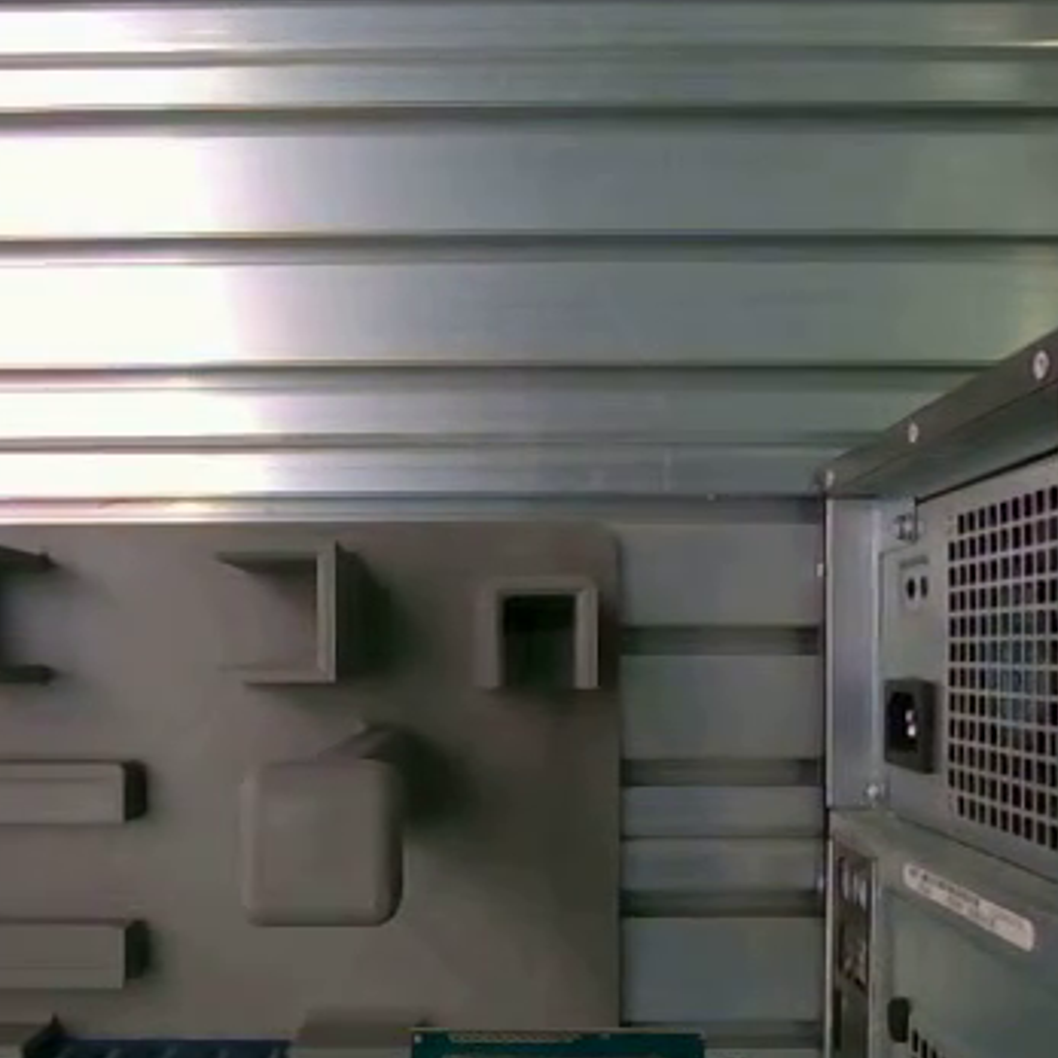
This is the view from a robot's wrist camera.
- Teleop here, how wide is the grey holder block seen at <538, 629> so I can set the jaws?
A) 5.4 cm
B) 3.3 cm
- B)
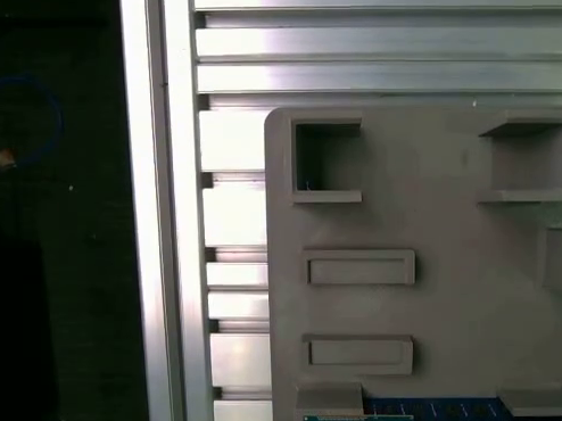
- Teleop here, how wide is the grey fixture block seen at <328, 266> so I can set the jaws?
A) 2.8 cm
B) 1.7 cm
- B)
